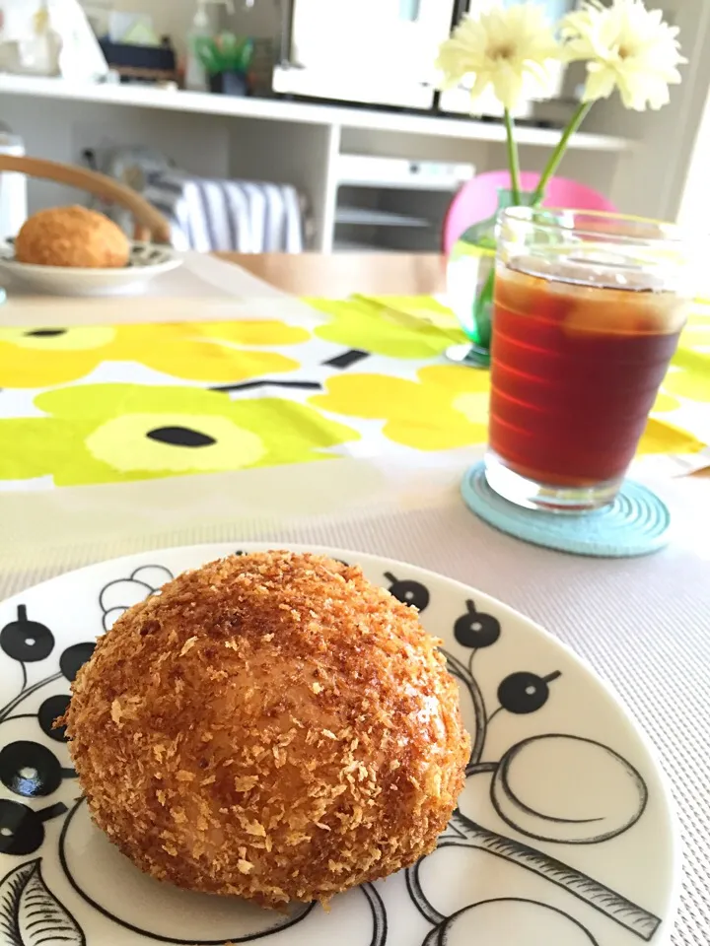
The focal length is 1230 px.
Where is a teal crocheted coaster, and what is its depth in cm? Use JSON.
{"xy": [582, 529], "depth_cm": 53.1}
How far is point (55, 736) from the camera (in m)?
0.401
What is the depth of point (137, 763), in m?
0.378
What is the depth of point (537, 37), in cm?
59.6
